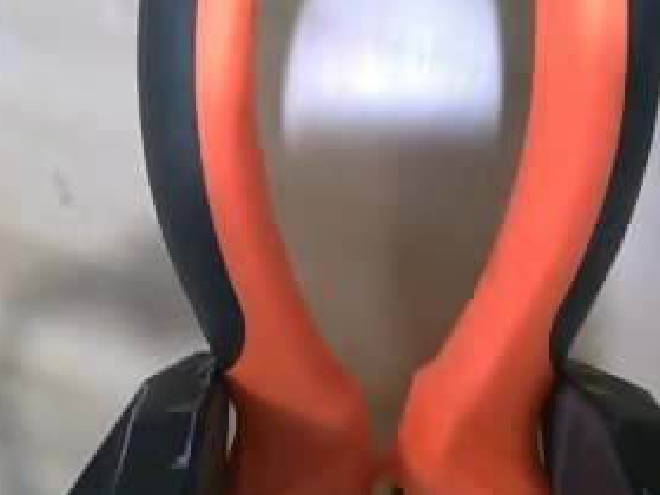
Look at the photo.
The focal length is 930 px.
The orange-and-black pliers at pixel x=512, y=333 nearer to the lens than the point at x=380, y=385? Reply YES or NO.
YES
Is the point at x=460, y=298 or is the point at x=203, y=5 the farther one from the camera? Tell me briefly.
The point at x=460, y=298, I'd say.
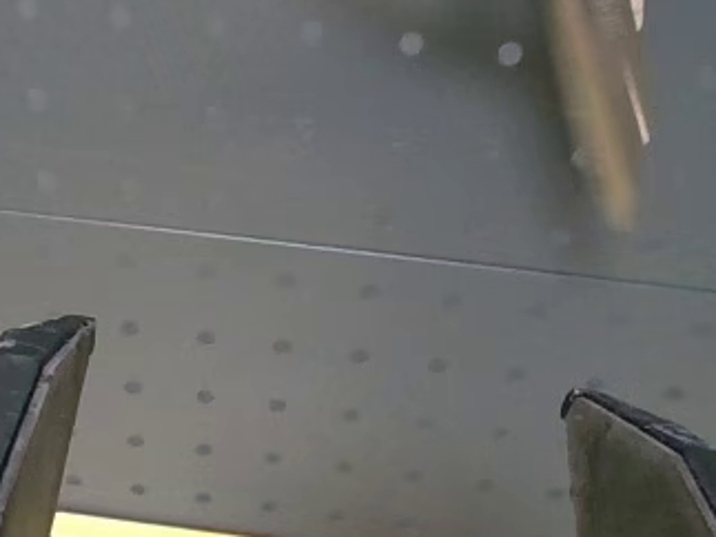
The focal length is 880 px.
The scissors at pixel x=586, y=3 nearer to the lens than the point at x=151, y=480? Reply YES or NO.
YES
